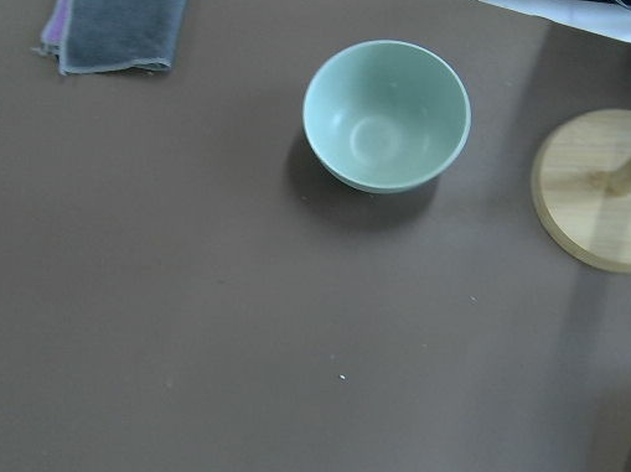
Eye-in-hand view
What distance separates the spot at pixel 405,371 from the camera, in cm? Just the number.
45.5

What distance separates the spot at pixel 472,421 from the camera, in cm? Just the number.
44.2

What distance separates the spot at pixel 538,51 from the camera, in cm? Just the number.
53.6

